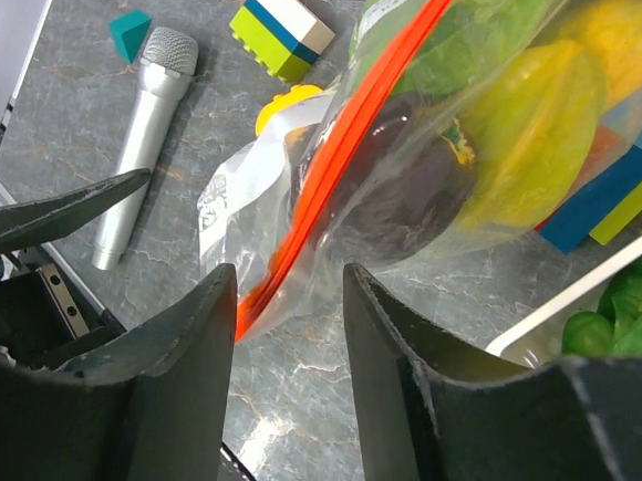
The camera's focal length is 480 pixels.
Q: Sweeping your gaze from the left side of the picture, which of the red-orange zipper strip at (330,163) or the silver microphone at (171,52) would you notice earlier?
A: the silver microphone
Q: To get the red-orange zipper strip at (330,163) sliding toward the silver microphone at (171,52), which side of it do I hit, right or left, camera view?
A: right
Q: To make 'the red-orange zipper strip at (330,163) is ___ the camera than the silver microphone at (171,52)' true, which would you put in the blank, closer to or farther from?
A: closer to
